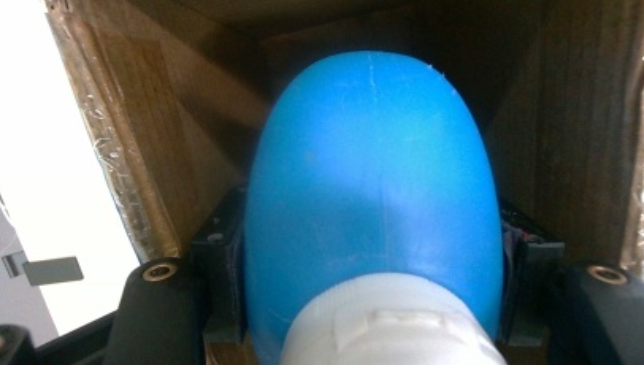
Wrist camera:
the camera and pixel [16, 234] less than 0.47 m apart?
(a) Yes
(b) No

(a) Yes

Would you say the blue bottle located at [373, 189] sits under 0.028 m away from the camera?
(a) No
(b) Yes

(a) No

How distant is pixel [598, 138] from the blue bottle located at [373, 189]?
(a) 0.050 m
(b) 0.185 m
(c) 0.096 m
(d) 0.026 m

(a) 0.050 m

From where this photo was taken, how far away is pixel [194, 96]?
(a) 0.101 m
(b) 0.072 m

(a) 0.101 m

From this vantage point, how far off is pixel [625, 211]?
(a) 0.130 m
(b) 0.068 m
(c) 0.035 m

(b) 0.068 m

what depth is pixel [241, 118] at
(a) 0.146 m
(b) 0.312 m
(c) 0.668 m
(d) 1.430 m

(a) 0.146 m

